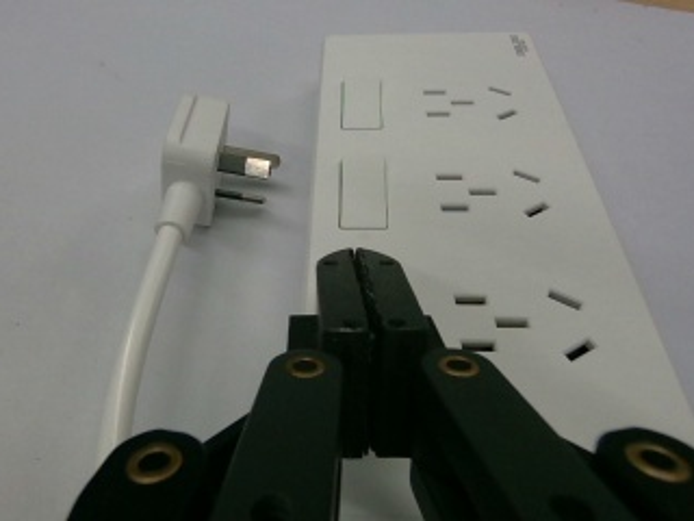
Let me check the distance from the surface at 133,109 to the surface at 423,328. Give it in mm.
189 mm
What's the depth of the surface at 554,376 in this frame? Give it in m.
0.109 m
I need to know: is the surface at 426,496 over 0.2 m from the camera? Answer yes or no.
no
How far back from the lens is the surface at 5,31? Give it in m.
0.252 m
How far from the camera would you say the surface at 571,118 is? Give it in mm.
204 mm
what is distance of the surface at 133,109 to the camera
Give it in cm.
20.8 cm
